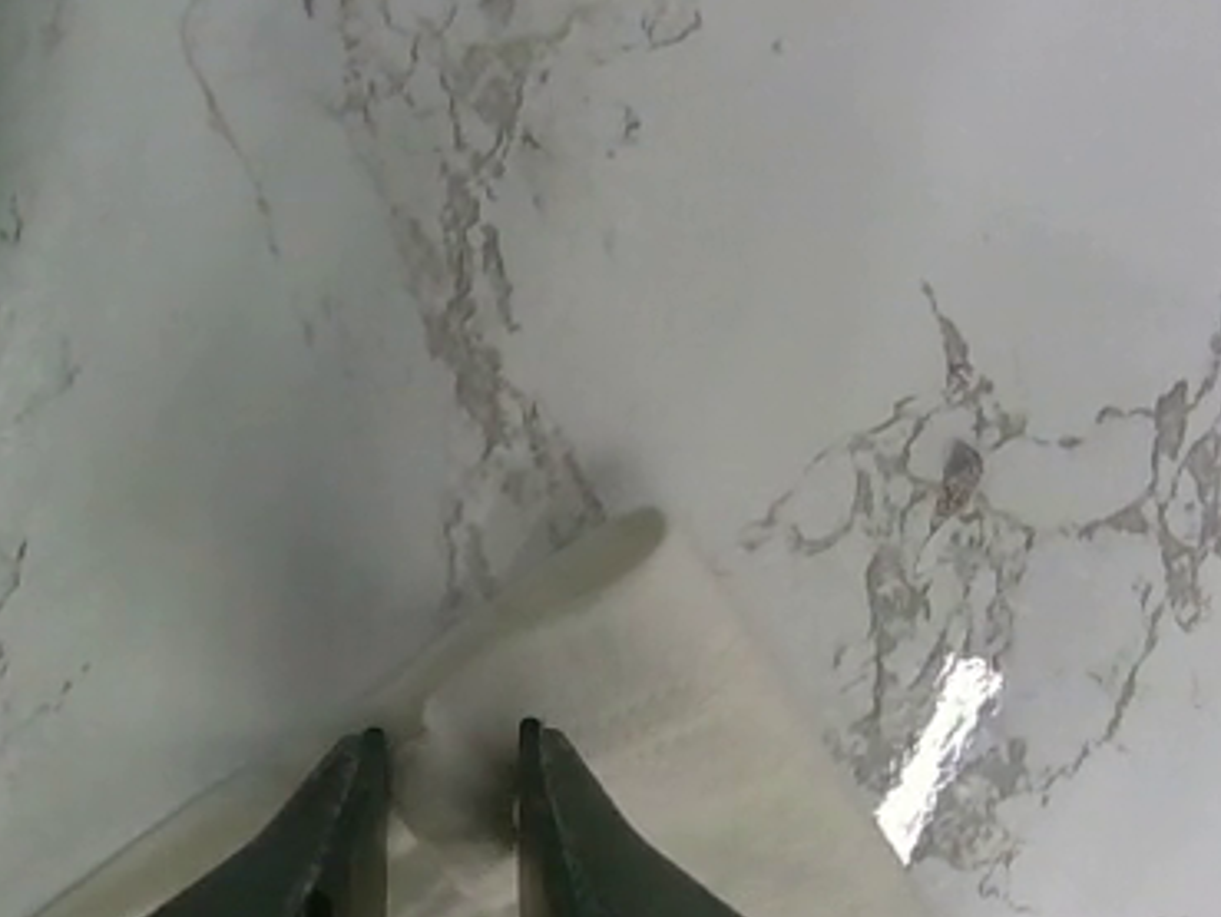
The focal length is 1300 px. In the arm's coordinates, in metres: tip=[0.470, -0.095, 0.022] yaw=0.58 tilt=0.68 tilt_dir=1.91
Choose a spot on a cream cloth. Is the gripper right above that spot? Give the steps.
Cream cloth: pixel (617, 640)
Where the gripper would land: (436, 747)
Gap right in the picture ≈ 0.022 m
Gap up in the picture ≈ 0.012 m
Picture right, in the arm's axes = (cos(yaw), sin(yaw)) = (cos(0.58), sin(0.58)) = (0.836, 0.548)
Picture up, in the arm's axes = (-sin(yaw), cos(yaw)) = (-0.548, 0.836)
Move = gap right × picture right + gap up × picture up = 0.022 × (0.836, 0.548) + 0.012 × (-0.548, 0.836) = (0.012, 0.022) m
Goal = tip + move = (0.470, -0.095) + (0.012, 0.022) = (0.482, -0.073) m
Length of the move = √(0.012² + 0.022²) = 0.025 m
Lined up (within 0.02 m)? 0.025 ≥ 0.02, so no
